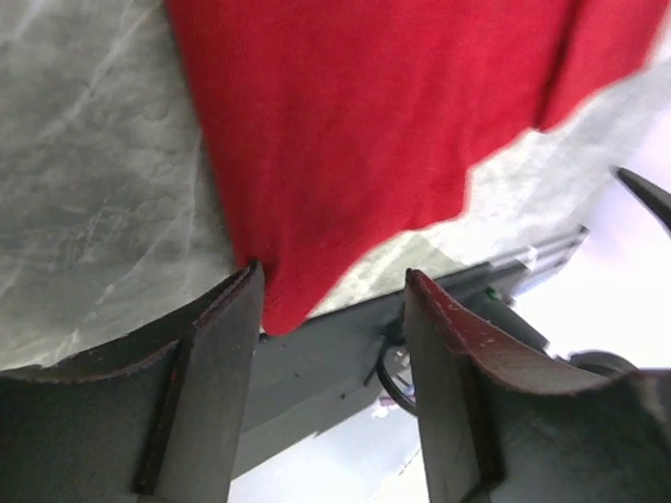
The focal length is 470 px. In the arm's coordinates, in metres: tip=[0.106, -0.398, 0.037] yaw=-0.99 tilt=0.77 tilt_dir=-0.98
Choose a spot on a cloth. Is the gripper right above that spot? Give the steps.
Cloth: at (365, 62)
Spot straight below the gripper: (300, 246)
Offset right in the image ≈ 0.033 m
Offset up in the image ≈ 0.052 m
Image right, in the arm's axes = (cos(yaw), sin(yaw)) = (cos(-0.99), sin(-0.99)) = (0.549, -0.836)
Image up, in the arm's axes = (-sin(yaw), cos(yaw)) = (0.836, 0.549)
Move = offset right * image right + offset up * image up = 0.033 * (0.549, -0.836) + 0.052 * (0.836, 0.549) = (0.062, 0.001) m
New position = tip + move = (0.106, -0.398) + (0.062, 0.001) = (0.168, -0.397) m
Distance to move = sqrt(0.062^2 + 0.001^2) = 0.062 m
Lined up (within 0.02 m)? 0.062 >= 0.02, so no
